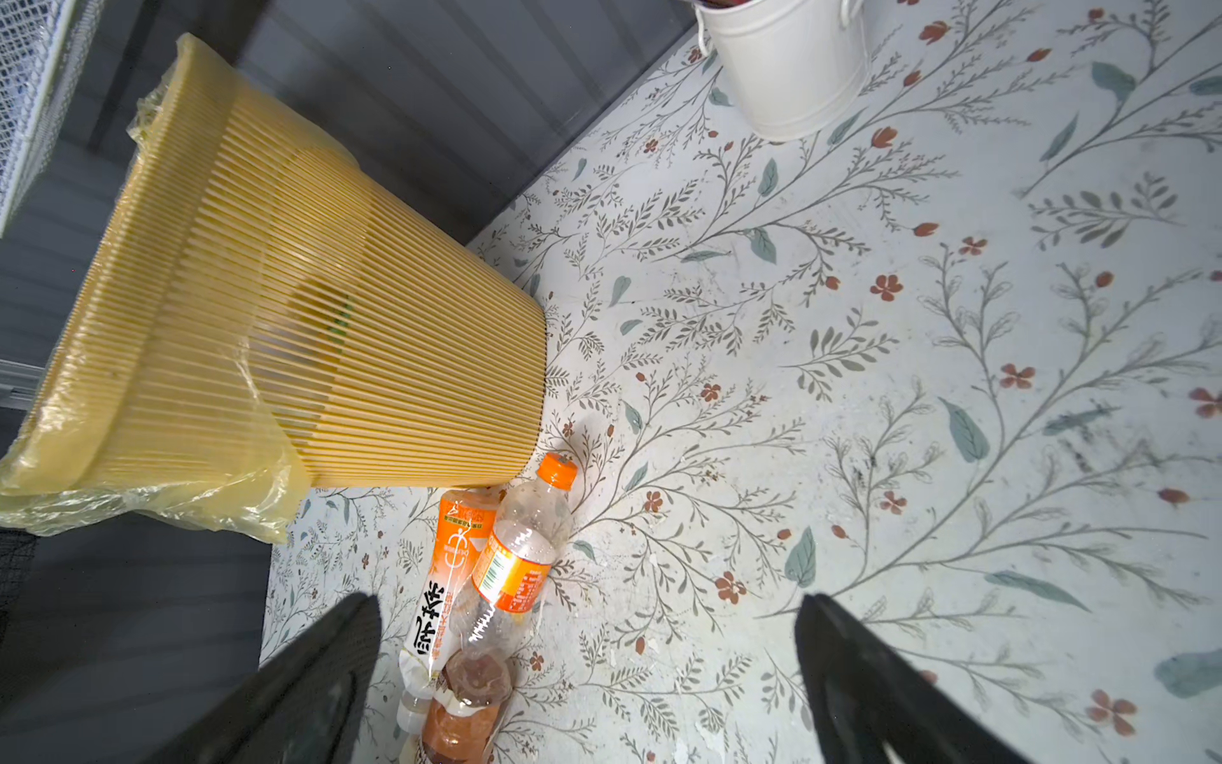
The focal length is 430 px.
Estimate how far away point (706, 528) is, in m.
0.301
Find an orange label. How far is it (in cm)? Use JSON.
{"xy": [506, 579], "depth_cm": 32.7}
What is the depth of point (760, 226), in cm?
33.5
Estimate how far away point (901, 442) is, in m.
0.248
